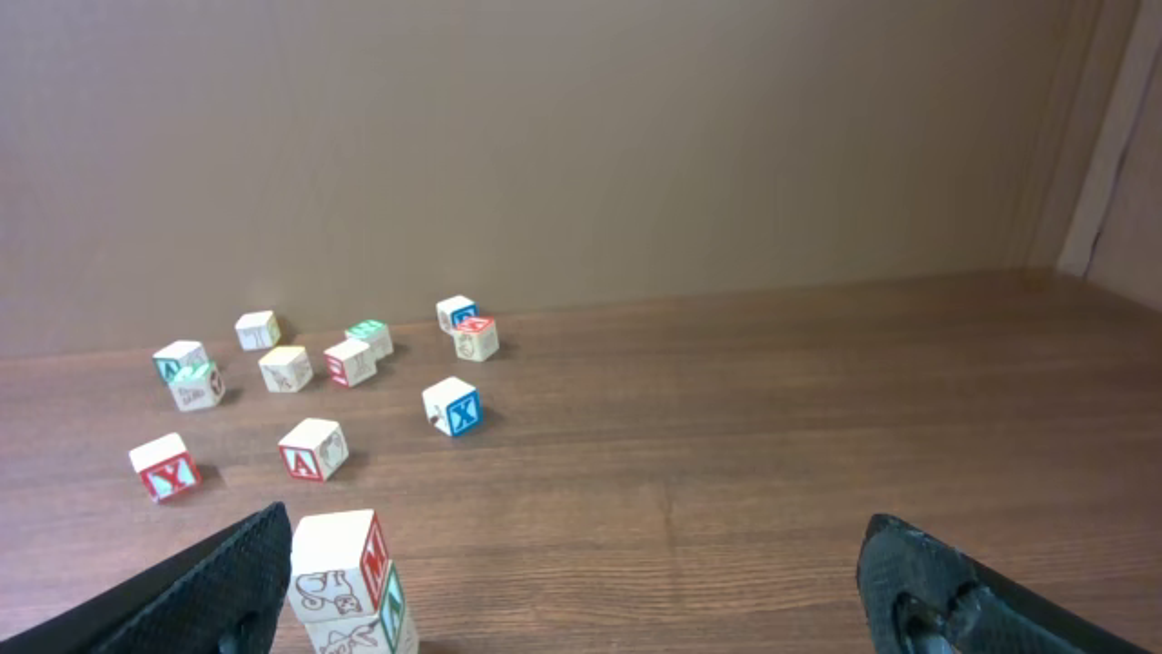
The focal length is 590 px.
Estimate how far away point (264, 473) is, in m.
0.422
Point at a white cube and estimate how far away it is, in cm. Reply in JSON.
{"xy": [454, 407], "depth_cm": 43.8}
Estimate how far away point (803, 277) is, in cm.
63.9
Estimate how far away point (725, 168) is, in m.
0.585
